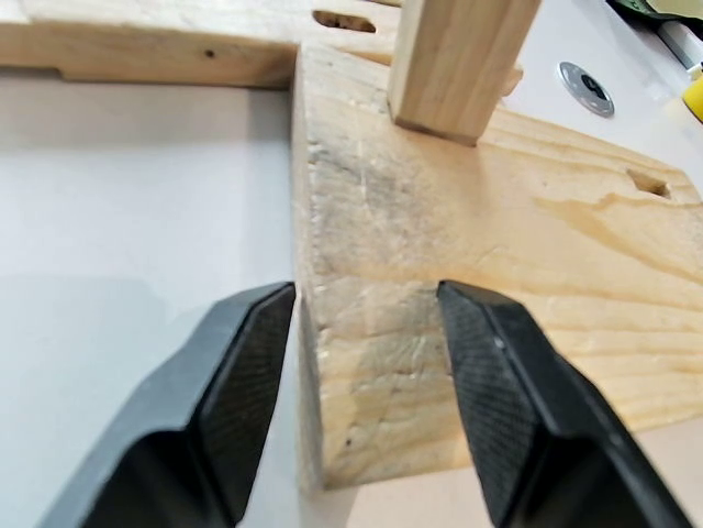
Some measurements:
Question: Which one is closer to the lens, pixel (317, 140) or pixel (344, 424), in this image?
Answer: Pixel (344, 424)

Question: From the camera, how far is pixel (269, 358)?
Answer: 3.1 in

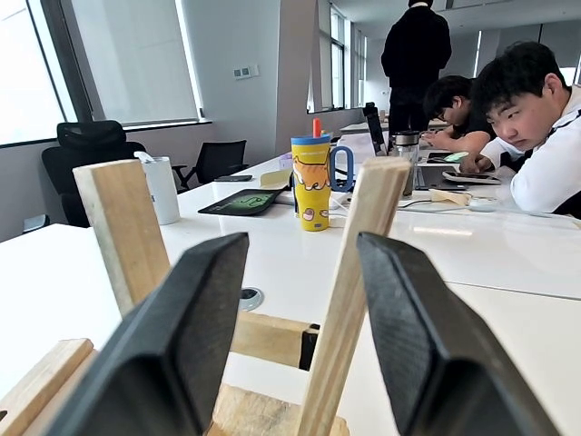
Question: Which one is closer to the lens, pixel (201, 231) or pixel (545, 357), in this image?
Answer: Pixel (545, 357)

Question: From the camera, how far is pixel (364, 262)?
Answer: 3.7 in

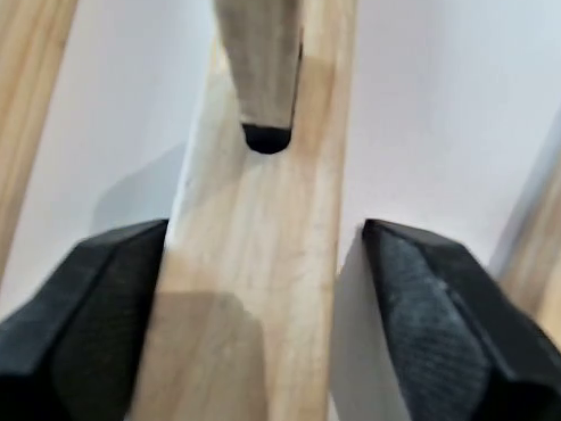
Question: Which one is closer to the lens, pixel (8, 252) or pixel (323, 420), in this image?
Answer: Pixel (323, 420)

Question: From the camera, how far is pixel (199, 115)?
Answer: 3.4 in

